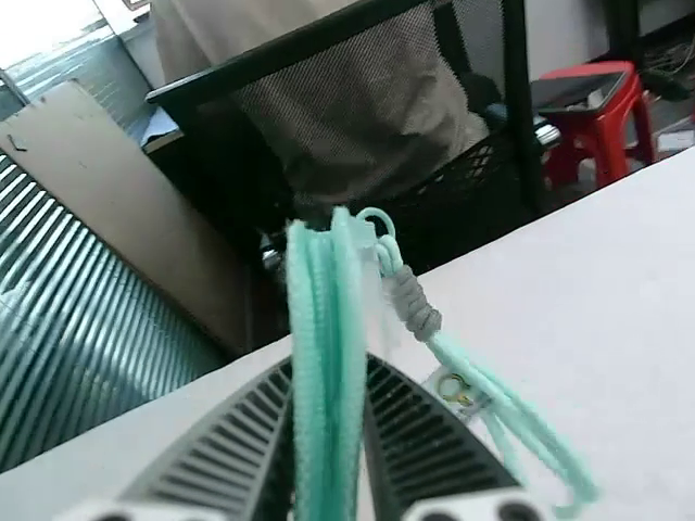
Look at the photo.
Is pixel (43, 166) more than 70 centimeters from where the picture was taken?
Yes
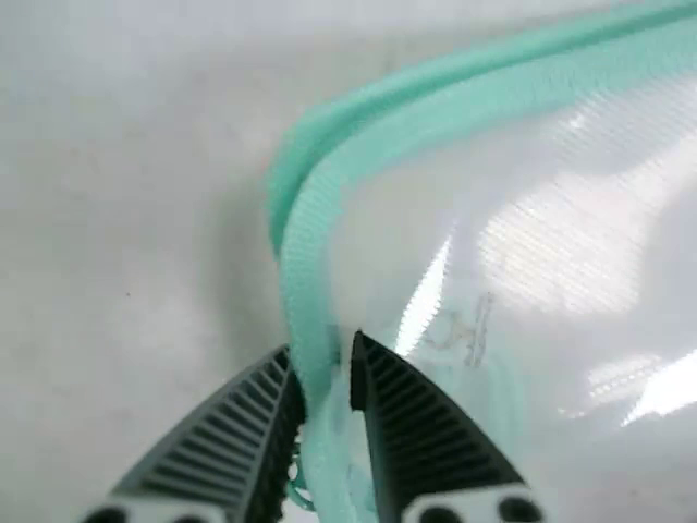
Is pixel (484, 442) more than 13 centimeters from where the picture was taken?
No
